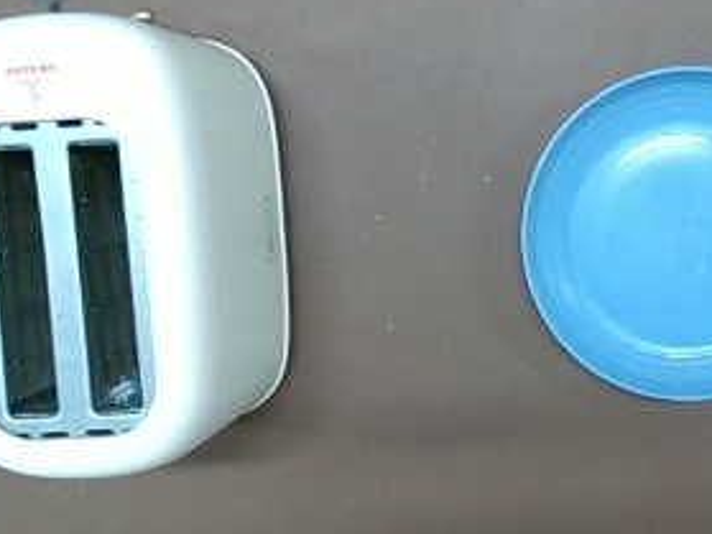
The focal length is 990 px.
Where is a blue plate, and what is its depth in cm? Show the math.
Location: (687, 226)
Opposite edges: (690, 67), (690, 399)
Apparent size = 399 - 67 = 332 px
Real size ≈ 19.9 cm
Distance from the camera = focal length · real size / apparent size = 990 · 19.9 / 332 = 59.3 cm
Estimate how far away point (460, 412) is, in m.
0.629
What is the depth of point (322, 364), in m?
0.630
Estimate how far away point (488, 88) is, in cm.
60.9
